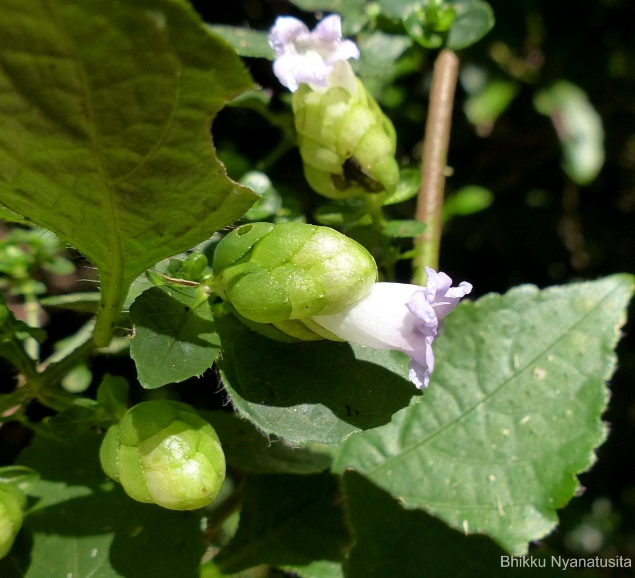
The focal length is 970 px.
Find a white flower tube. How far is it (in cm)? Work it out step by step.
Location: (400, 319)
Opposite edges: (314, 321), (471, 289)
Size in the image = sqrt((471 - 314)**2 + (321 - 289)**2) = 160 px
Real size ~ 2.0 cm
Depth = focal length * real size / size in the image = 970 * 2.0 / 160 = 12.1 cm
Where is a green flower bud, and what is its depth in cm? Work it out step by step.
Location: (291, 272)
Opposite edges: (213, 269), (375, 272)
Size in the image = sqrt((375 - 213)**2 + (272 - 269)**2) = 162 px
Real size ~ 1.9 cm
Depth = focal length * real size / size in the image = 970 * 1.9 / 162 = 11.4 cm
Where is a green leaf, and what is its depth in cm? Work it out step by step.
Location: (310, 384)
Opposite edges: (218, 366), (407, 403)
Size in the image = sqrt((407 - 218)**2 + (403 - 366)**2) = 193 px
Real size ~ 2.5 cm
Depth = focal length * real size / size in the image = 970 * 2.5 / 193 = 12.6 cm
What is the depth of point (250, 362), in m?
0.12
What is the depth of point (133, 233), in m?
0.12
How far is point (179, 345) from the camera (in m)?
0.12
